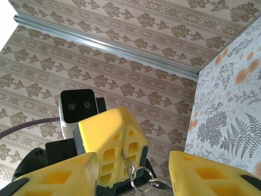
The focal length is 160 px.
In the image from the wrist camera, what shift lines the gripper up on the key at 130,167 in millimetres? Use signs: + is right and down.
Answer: (-2, 30)
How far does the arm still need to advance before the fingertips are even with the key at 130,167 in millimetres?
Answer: 20
